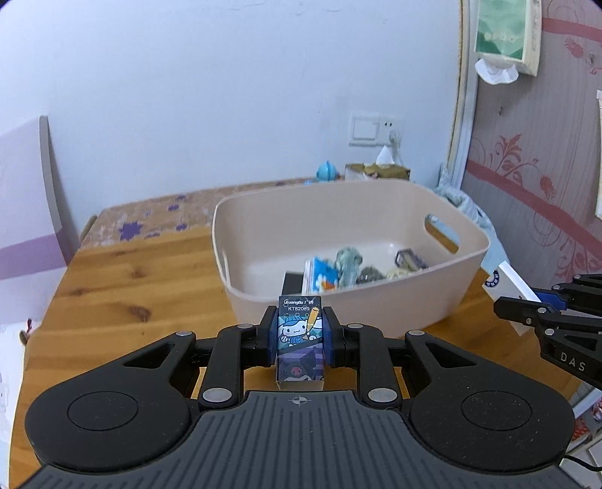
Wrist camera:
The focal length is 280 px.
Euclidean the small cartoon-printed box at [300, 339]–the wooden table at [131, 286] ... 0.36 m
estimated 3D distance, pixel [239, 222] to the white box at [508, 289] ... 0.32 m
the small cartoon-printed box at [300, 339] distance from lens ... 0.13 m
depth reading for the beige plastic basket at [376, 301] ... 0.23 m
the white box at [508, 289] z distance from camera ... 0.18 m
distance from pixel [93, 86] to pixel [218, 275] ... 0.55 m
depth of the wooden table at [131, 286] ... 0.37 m
